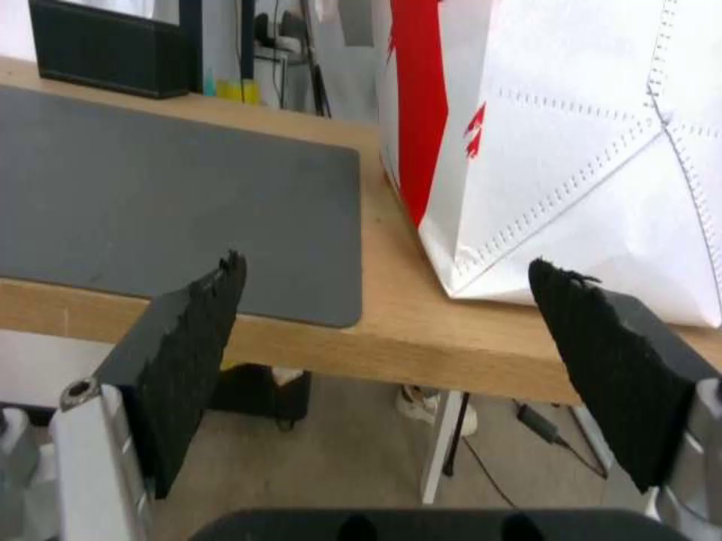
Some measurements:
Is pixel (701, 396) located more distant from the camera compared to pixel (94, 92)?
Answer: No
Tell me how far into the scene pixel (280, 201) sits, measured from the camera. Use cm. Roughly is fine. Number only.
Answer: 33
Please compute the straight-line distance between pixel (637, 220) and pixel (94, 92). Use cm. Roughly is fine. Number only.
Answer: 75
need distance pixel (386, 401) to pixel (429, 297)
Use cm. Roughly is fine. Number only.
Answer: 117
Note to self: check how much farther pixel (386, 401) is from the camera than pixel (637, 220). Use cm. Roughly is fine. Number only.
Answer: 113
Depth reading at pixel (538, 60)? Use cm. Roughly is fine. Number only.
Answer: 20
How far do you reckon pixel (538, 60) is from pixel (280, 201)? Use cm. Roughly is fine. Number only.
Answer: 22
